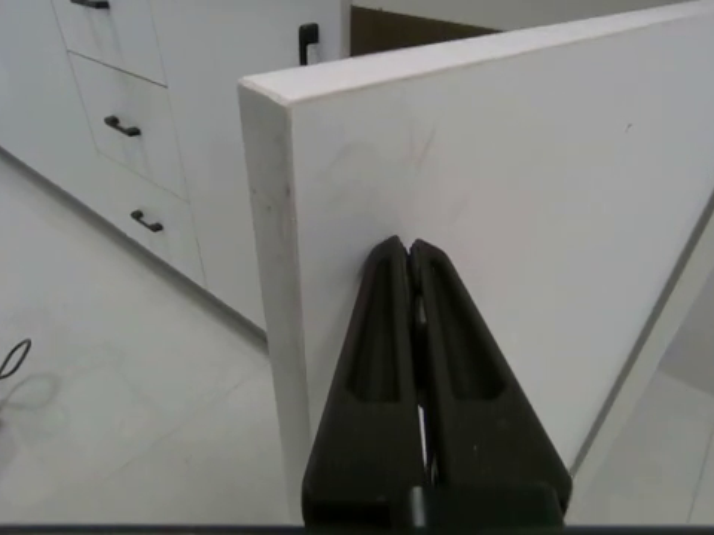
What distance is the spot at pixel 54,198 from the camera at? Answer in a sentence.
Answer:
Its depth is about 160.2 cm.
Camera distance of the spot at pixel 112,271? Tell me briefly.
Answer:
Around 128.9 cm.
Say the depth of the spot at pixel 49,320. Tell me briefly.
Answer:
Approximately 114.9 cm.
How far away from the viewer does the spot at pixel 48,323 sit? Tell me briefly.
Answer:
Roughly 114.5 cm.
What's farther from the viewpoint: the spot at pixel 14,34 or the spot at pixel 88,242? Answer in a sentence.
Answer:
The spot at pixel 88,242 is deeper.
